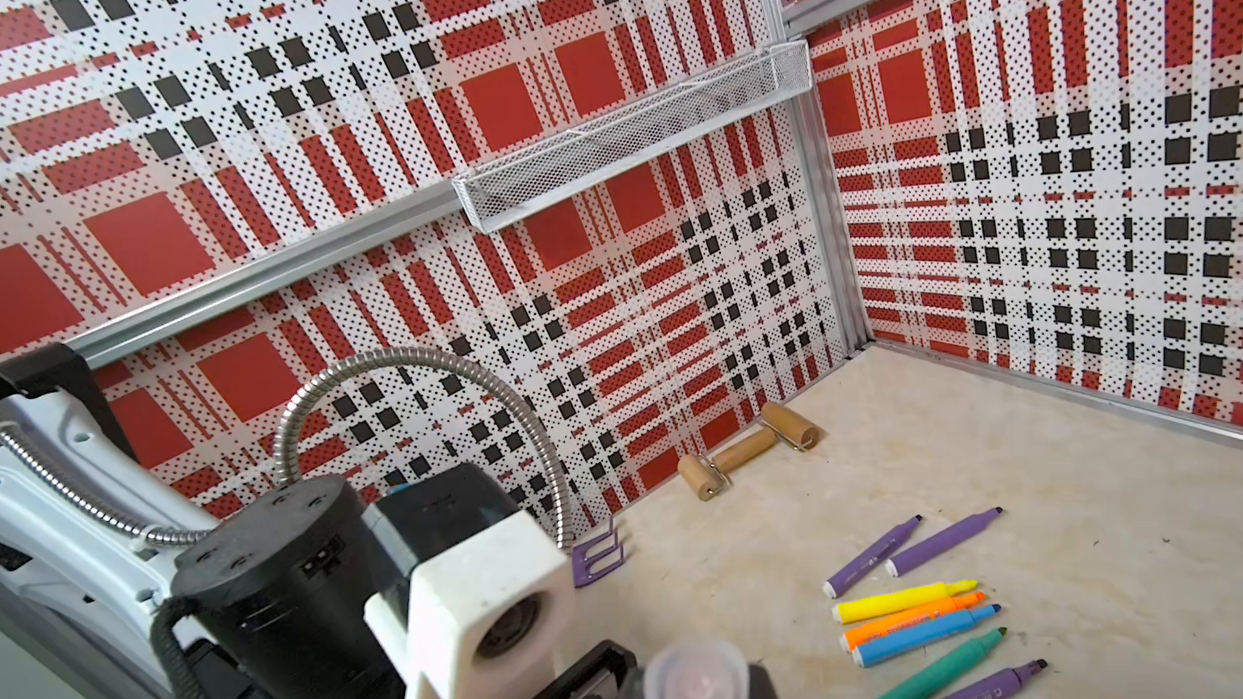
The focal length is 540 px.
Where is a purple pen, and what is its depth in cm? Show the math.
Position in the image: (857, 569)
Edge pixels: (826, 593), (922, 516)
Apparent size = sqrt((922 - 826)^2 + (593 - 516)^2) = 123 px
Real size: about 12.3 cm
Depth = focal length * real size / apparent size = 540 * 12.3 / 123 = 54.0 cm
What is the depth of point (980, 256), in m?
0.689
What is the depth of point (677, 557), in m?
0.624
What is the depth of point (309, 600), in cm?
17.5
